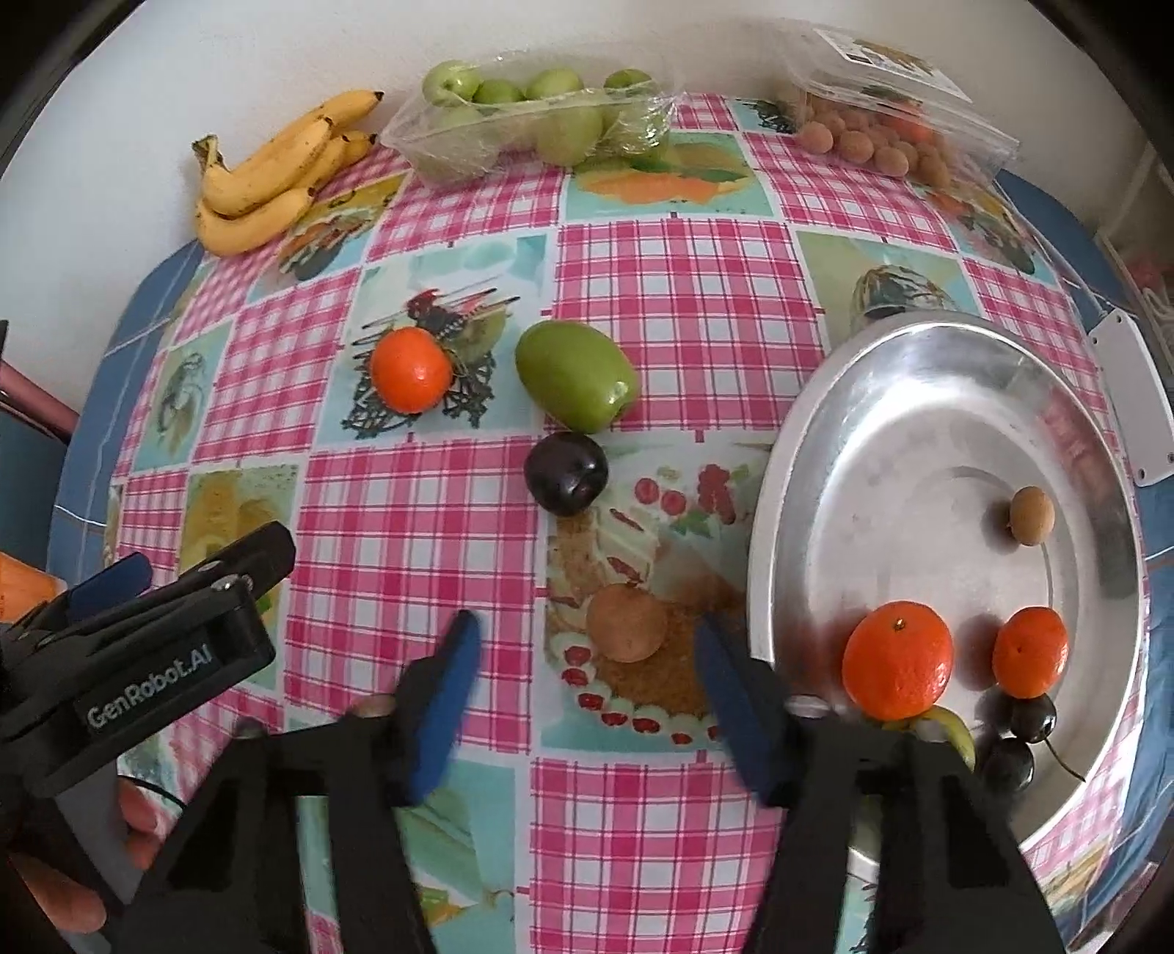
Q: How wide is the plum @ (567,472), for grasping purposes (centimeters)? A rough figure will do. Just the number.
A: 3
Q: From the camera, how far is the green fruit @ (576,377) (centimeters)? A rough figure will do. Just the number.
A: 15
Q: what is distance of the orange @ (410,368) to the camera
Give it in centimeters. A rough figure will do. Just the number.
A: 17
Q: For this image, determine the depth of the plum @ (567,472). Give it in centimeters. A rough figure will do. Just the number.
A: 15
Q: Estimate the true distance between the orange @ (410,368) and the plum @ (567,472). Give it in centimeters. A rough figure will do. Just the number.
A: 8
